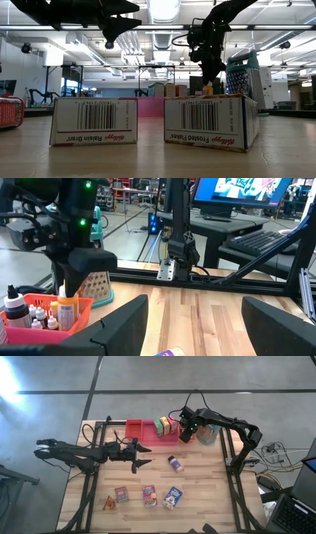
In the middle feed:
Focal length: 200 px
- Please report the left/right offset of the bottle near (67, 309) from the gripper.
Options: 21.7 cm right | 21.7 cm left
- 21.7 cm left
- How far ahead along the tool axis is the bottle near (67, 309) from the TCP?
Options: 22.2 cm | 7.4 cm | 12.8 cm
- 22.2 cm
